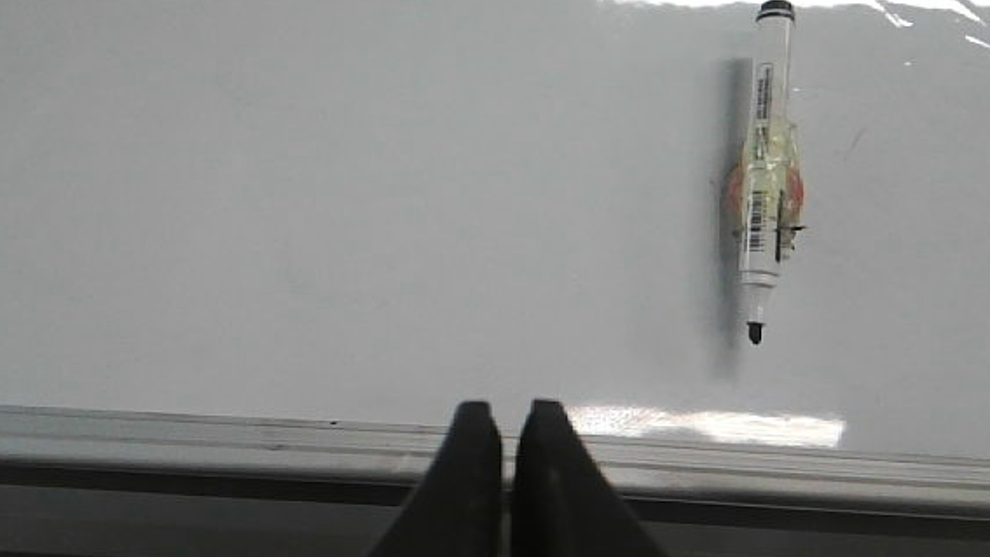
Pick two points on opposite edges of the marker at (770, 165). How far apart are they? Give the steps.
Real size ≈ 11.7 cm
Endpoints: (770, 0), (770, 295)
Apparent size = 295 - 0 = 295 px
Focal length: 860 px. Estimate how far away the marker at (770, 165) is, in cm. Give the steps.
Distance from the camera = focal length * real size / apparent size = 860 * 11.7 / 295 = 34.1 cm
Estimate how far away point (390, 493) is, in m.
0.319
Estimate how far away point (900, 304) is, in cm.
34.0
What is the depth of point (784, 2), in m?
0.344
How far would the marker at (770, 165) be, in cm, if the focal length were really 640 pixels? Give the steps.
Distance from the camera = focal length * real size / apparent size = 640 * 11.7 / 295 = 25.4 cm
